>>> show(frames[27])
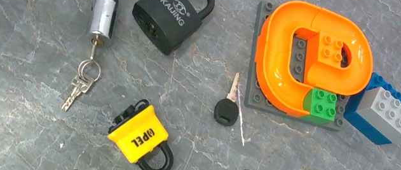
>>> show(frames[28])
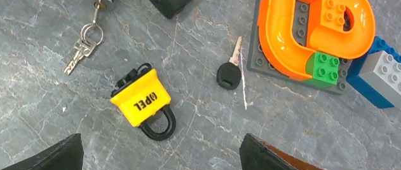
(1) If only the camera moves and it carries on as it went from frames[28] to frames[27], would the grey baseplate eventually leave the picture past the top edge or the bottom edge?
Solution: the bottom edge
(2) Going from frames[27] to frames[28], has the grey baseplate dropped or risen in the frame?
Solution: risen
